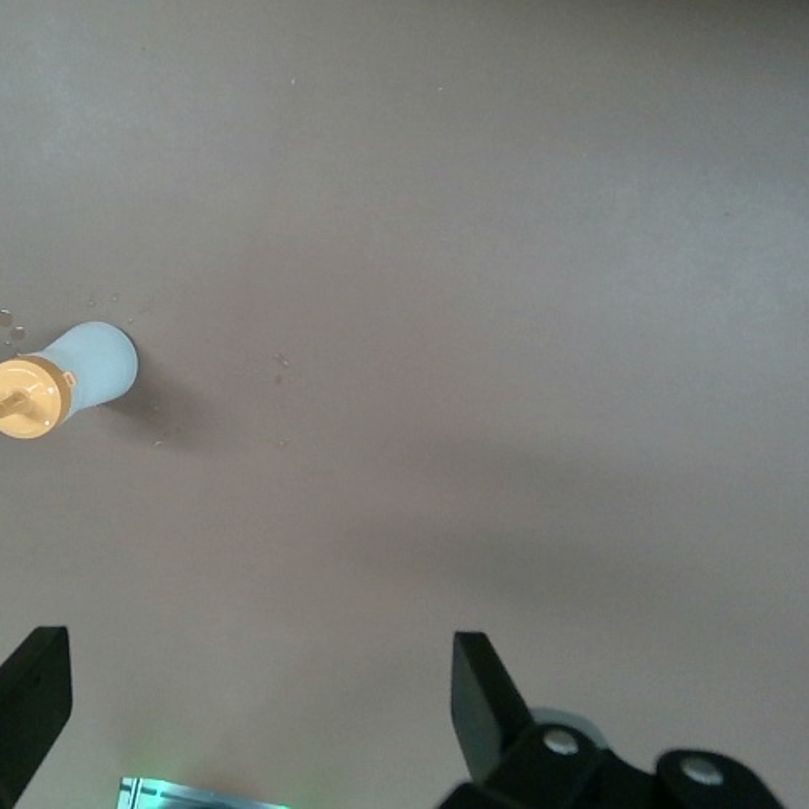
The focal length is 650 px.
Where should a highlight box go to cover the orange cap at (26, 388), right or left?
left
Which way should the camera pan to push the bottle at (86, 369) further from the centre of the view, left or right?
right
